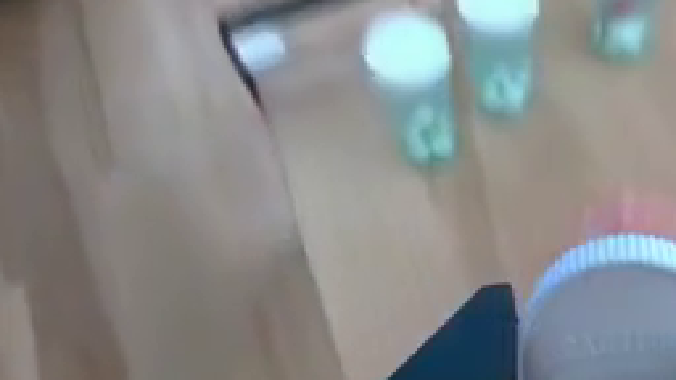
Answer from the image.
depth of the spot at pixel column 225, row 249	0.488 m
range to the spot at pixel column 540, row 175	0.311 m
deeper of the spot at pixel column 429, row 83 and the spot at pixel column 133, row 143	the spot at pixel column 133, row 143
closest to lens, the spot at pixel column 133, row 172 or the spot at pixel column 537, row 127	the spot at pixel column 537, row 127
